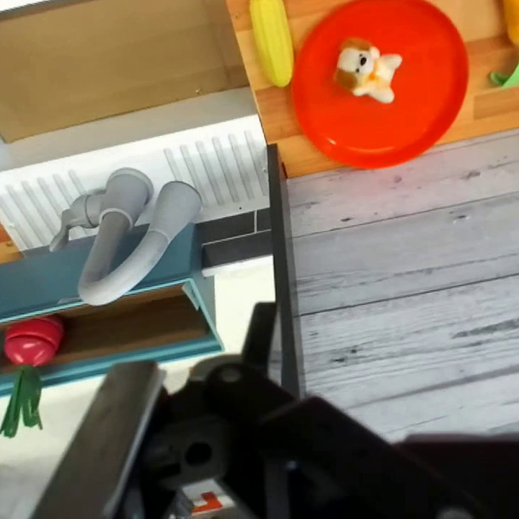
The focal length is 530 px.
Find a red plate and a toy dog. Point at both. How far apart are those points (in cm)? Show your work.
Red plate: at (433, 101), depth: about 56.3 cm
Toy dog: at (369, 69), depth: about 50.6 cm
Gap across the image: about 7.3 cm
Depth gap = 56.3 - 50.6 = 5.7 cm
Straight-line distance = sqrt(gap across the image^2 + depth gap^2) = sqrt(7.3^2 + 5.7^2) = 9.3 cm
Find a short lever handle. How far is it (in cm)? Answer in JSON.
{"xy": [68, 221], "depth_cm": 54.5}
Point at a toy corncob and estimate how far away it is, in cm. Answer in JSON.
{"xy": [272, 42], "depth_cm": 49.5}
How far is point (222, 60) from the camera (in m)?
0.621
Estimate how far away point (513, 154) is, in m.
0.562
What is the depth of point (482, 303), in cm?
41.0
